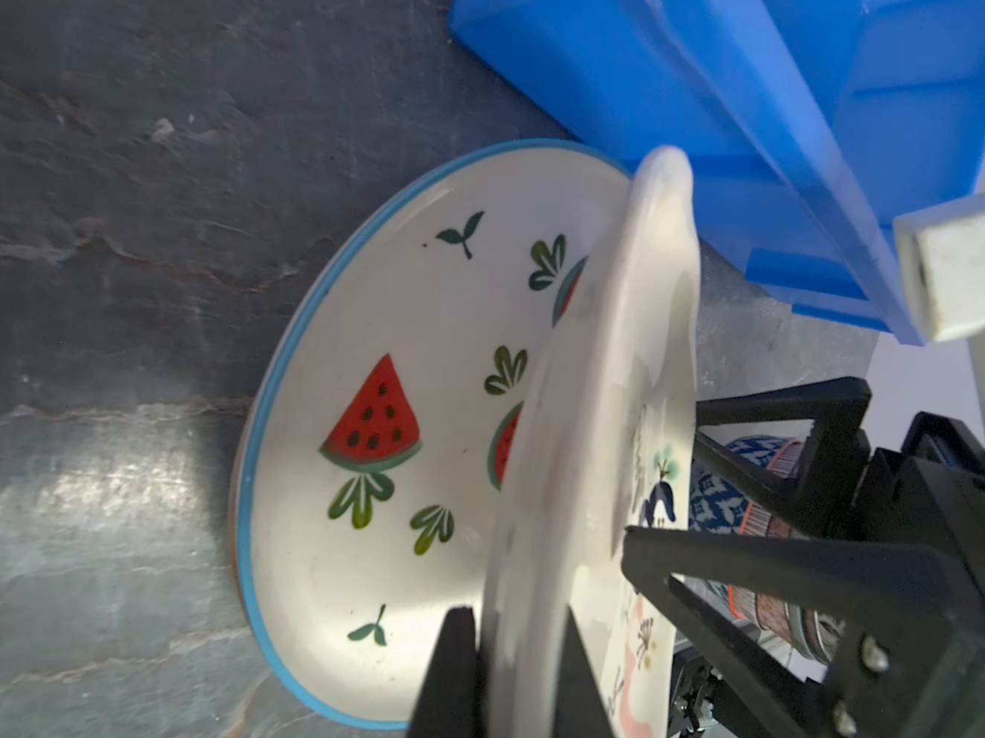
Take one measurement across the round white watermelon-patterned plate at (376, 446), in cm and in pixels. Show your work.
Real size ≈ 16.2 cm
Opposite edges: (296, 694), (499, 145)
Apparent size = √((499 − 296)² + (694 − 145)²) = 585 px
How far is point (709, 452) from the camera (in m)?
0.233
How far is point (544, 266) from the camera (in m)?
0.193
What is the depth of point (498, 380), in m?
0.193
